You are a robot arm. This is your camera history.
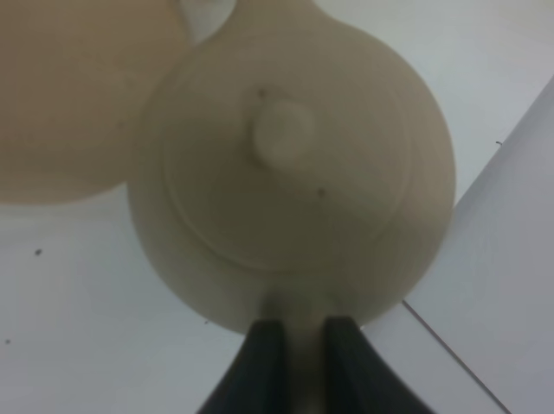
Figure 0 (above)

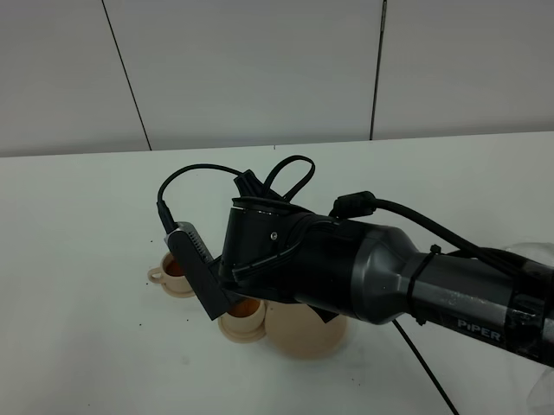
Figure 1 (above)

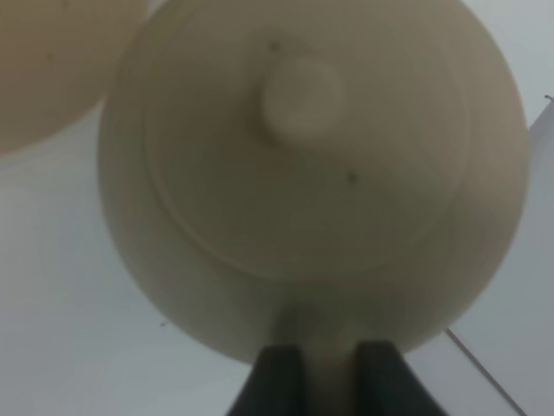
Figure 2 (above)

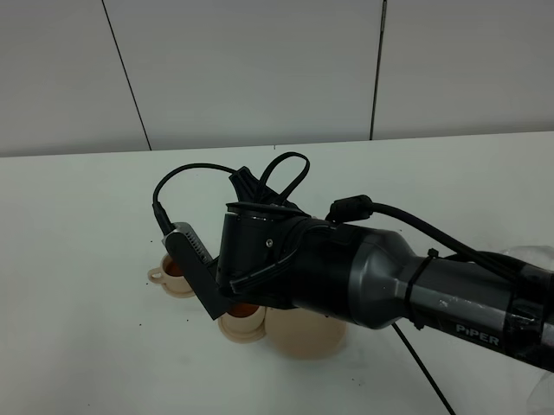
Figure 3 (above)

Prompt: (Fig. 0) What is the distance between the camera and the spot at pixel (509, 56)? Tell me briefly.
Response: Maybe 36.6 cm.

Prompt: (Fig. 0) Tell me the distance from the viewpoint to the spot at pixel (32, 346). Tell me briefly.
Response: 28.7 cm from the camera.

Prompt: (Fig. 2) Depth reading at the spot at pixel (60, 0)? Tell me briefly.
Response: Somewhere near 21.0 cm.

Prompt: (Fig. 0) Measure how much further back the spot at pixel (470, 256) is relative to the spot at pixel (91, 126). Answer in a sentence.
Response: The spot at pixel (470, 256) is farther by 24.8 cm.

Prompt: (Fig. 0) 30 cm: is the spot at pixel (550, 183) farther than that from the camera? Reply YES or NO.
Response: YES

